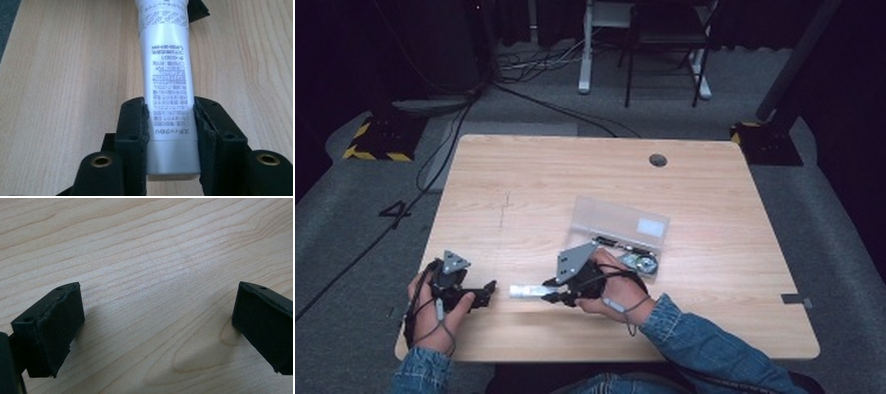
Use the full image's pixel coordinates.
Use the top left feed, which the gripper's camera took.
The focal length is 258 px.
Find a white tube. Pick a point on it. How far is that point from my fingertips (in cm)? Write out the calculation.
Where the fingertips would meet: at (167, 119), depth ≈ 11.2 cm
White tube: at (165, 70), depth ≈ 9.0 cm
Ahead = object depth − fingertip depth = 9.0 − 11.2 = -2.2 cm
Right of the fingertips ≈ -0.2 cm
Down from the fingertips ≈ -1.9 cm
Distance = √(ahead² + right² + down²) = √((-2.2)² + (-0.2)² + (-1.9)²) = 2.9 cm
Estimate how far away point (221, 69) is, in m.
0.190
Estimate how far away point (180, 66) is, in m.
0.091
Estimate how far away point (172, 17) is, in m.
0.094
